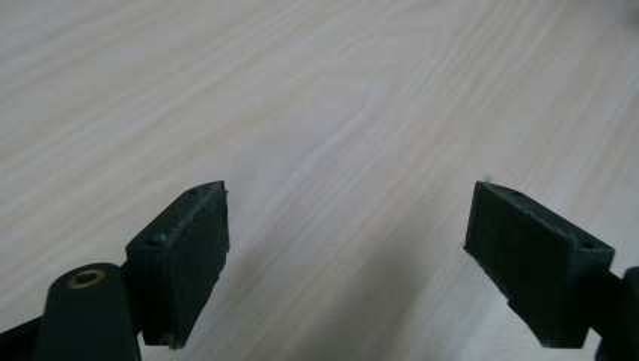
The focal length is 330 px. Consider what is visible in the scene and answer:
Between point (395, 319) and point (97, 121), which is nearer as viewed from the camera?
point (395, 319)

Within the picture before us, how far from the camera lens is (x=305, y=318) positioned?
11.1 cm

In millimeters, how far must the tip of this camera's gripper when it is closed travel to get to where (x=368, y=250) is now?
22

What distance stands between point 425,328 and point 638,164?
127mm

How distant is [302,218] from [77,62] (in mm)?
134

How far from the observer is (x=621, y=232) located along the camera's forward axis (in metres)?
0.131

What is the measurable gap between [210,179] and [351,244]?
6.2cm

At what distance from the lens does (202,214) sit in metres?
0.080

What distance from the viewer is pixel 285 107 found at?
0.150m

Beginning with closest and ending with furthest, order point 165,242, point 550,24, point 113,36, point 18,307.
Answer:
point 165,242, point 18,307, point 113,36, point 550,24

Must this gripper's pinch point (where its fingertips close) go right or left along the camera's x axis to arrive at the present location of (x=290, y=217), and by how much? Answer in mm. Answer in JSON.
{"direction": "left", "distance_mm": 21}

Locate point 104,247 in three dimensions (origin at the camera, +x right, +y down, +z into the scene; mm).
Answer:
(-78, 24, 117)

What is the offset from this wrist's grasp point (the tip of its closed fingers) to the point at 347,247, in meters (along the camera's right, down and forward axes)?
(0.001, 0.017, 0.009)

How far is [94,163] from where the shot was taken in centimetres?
13.2

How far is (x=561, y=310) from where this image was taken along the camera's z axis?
0.066 metres

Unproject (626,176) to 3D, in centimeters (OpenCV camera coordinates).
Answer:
(13.5, -0.2, 14.4)

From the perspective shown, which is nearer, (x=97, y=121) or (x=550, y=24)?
(x=97, y=121)

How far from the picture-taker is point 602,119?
0.158 metres

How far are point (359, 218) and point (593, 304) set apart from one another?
74 millimetres

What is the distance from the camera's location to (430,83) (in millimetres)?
162

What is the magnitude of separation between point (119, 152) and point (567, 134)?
20.0cm

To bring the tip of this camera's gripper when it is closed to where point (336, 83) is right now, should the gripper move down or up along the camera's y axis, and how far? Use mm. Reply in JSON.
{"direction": "up", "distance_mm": 55}

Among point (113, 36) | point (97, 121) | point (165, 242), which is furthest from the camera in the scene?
point (113, 36)

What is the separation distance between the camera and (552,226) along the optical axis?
6.9 cm

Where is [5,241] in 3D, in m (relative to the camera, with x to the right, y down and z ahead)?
(-0.113, 0.022, 0.116)

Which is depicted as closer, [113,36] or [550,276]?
[550,276]

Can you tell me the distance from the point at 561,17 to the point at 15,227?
28.9cm
